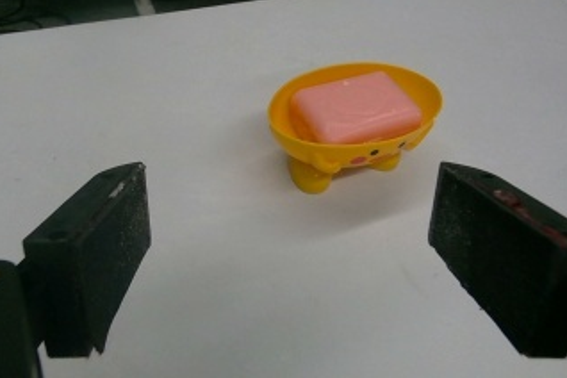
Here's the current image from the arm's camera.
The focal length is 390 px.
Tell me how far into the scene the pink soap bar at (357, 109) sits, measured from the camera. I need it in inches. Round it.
I'd say 10 in.
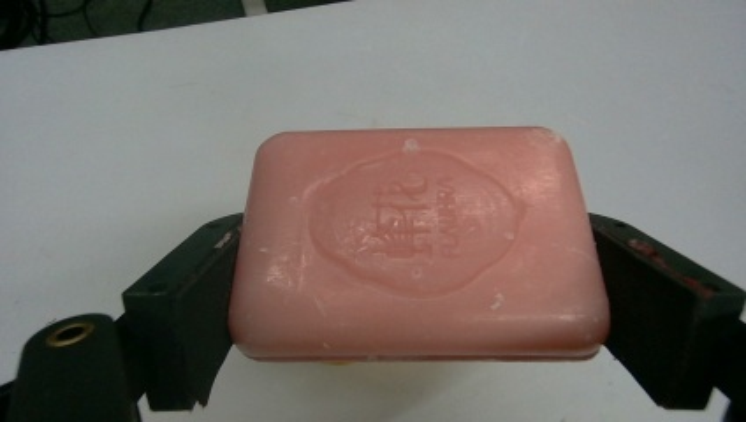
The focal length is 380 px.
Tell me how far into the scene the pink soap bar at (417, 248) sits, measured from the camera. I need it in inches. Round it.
I'd say 3 in.
